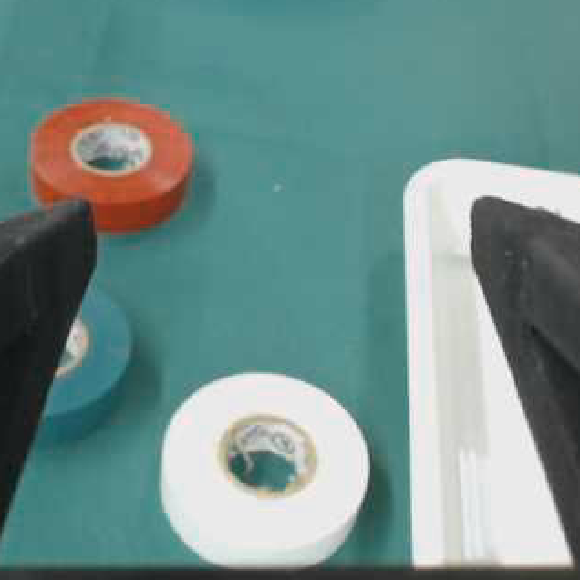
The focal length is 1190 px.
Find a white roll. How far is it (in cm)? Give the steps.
Position in the image: (265, 458)
Edges: (161, 470), (369, 470)
Span in pixels = 369 - 161 = 208 px
True span: about 7.0 cm
Depth = focal length * true span / span in pixels = 1190 * 7.0 / 208 = 40.0 cm
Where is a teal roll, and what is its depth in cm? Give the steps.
Position in the image: (93, 362)
Edges: (67, 441), (114, 303)
Span in pixels = sqrt((114 - 67)^2 + (441 - 303)^2) = 146 px
True span: about 5.8 cm
Depth = focal length * true span / span in pixels = 1190 * 5.8 / 146 = 47.3 cm
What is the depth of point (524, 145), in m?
0.603
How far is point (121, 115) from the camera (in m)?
0.549
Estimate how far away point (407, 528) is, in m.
0.425
